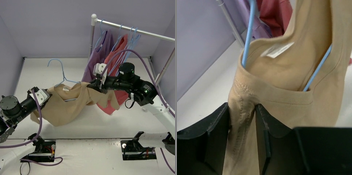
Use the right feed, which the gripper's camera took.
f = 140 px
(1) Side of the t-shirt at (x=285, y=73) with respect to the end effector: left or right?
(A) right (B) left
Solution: (A)
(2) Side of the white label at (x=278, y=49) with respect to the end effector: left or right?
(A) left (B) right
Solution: (B)
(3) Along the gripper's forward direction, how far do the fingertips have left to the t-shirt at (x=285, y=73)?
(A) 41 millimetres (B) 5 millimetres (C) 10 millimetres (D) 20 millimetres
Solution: (A)
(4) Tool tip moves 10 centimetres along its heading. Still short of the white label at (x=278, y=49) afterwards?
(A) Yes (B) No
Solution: (B)
